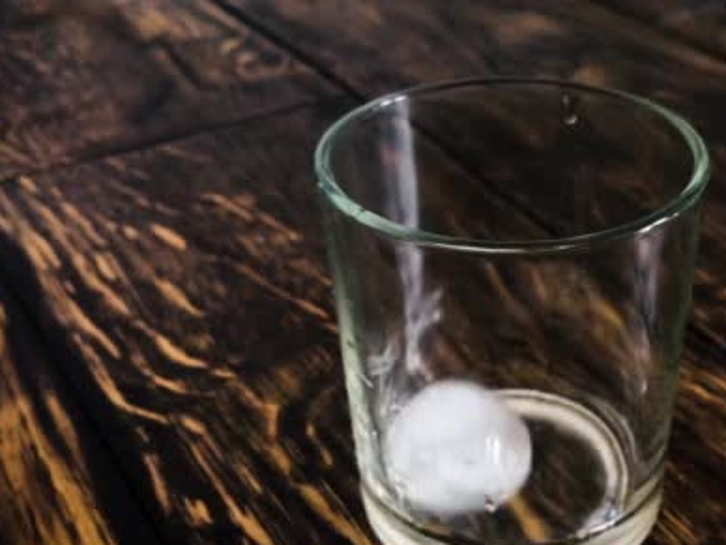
what's the real distance the white ice cube at 457,450 to the glass rim at 508,246
[cm] A rough figure will do. Just the number.

8

Could you work out the distance between the clear glass tumbler at 513,319 and the spot at pixel 159,371? [cm] A rough figure will do. Just the number.

10

Who is nearer to the camera, the glass rim or the spot at pixel 622,396?

glass rim

The spot at pixel 622,396 is how far from the spot at pixel 232,118? [cm] A rough figure will do. Just the number.

23

i need the depth for the white ice cube at 457,450
[cm] A rough figure will do. Just the number.

40

Please tell me whether the spot at pixel 159,371 or the spot at pixel 232,118 is farther from the camera.

spot at pixel 232,118

